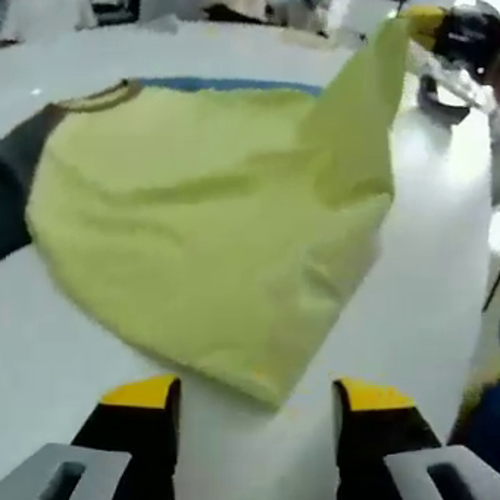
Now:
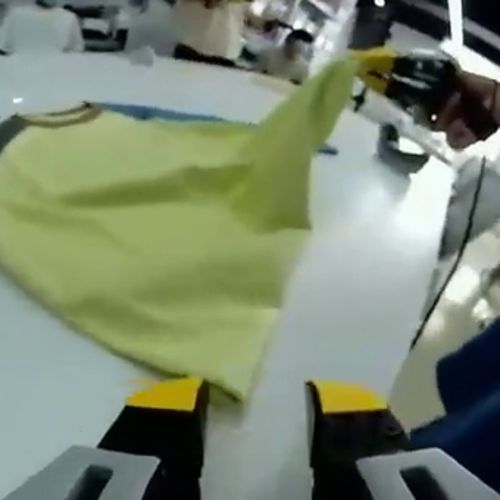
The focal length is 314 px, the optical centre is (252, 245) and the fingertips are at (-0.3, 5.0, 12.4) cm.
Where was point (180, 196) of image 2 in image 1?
[242, 173]
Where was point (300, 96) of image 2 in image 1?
[361, 59]
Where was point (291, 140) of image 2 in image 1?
[363, 105]
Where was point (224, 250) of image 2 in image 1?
[297, 226]
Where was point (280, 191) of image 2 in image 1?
[353, 157]
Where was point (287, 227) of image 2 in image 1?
[366, 193]
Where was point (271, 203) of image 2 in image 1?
[344, 170]
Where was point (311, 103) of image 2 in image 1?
[374, 67]
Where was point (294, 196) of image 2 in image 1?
[369, 164]
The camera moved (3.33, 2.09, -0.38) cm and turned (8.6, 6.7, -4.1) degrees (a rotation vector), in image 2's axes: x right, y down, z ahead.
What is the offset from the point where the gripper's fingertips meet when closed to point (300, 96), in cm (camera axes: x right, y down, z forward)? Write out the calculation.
Same point in image 1: (361, 59)
Lens distortion: too large to triangulate
Estimated depth ≈ 28.2 cm
Right of the camera ≈ 4.7 cm
Down from the camera ≈ -14.6 cm
Offset = (right, down, depth) - fingertips = (4.7, -14.6, 28.2) - (-0.3, 5.0, 12.4) = (5.0, -19.6, 15.8) cm
Is that point where the fingertips would close? no
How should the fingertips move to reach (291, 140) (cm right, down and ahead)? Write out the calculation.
Same point in image 1: (363, 105)
Lens distortion: too large to triangulate
Estimated depth ≈ 27.1 cm
Right of the camera ≈ 3.5 cm
Down from the camera ≈ -9.4 cm
Offset = (right, down, depth) - fingertips = (3.5, -9.4, 27.1) - (-0.3, 5.0, 12.4) = (3.8, -14.4, 14.7) cm
Is that point where the fingertips would close? no
